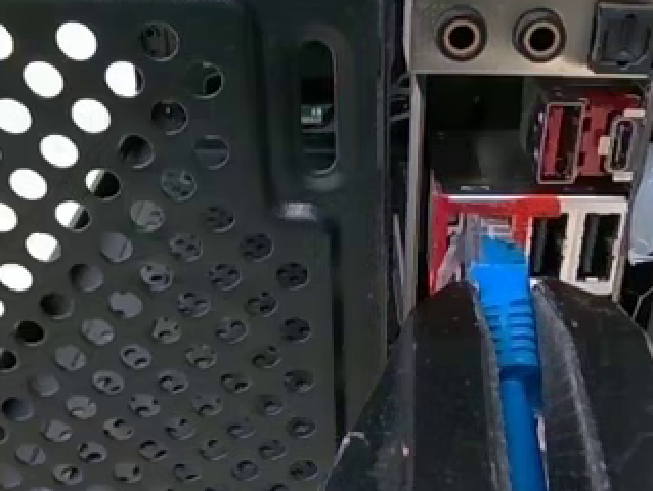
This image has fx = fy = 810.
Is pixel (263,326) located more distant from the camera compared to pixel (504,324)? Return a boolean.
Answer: True
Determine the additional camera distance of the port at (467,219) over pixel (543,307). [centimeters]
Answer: 4.3 cm
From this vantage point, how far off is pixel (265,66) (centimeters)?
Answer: 12.0 cm
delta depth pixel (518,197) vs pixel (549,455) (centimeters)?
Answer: 5.1 cm
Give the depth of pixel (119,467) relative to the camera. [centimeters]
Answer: 16.4 cm
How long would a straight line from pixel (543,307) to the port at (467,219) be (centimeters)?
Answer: 4.4 cm
